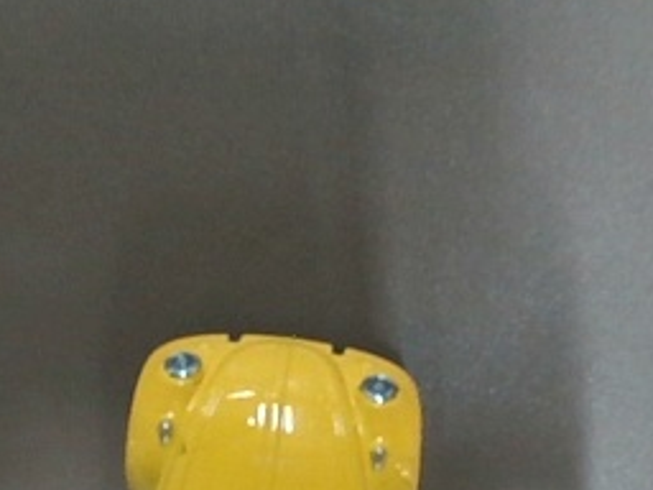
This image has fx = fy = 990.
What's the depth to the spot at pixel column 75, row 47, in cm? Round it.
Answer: 16 centimeters
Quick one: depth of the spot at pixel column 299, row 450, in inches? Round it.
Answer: 5 inches
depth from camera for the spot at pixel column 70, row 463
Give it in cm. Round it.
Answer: 17 centimeters
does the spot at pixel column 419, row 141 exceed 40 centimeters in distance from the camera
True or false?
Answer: False
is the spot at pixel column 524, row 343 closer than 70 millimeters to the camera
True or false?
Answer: False
